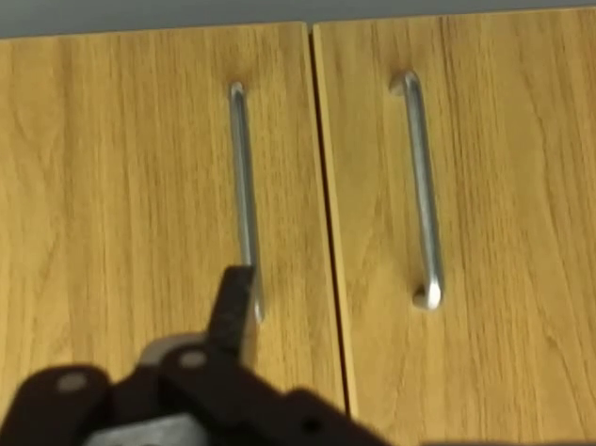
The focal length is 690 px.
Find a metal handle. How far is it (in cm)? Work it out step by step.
Pixel: (428, 297)
Opposite edges: (405, 72), (431, 309)
Size in pixels = √((431 - 405)² + (309 - 72)²) = 238 px
Actual size ≈ 10.5 cm
Distance from the camera = focal length × actual size / size in pixels = 690 × 10.5 / 238 = 30.4 cm
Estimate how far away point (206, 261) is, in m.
0.314
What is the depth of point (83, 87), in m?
0.319
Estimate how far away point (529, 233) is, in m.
0.327
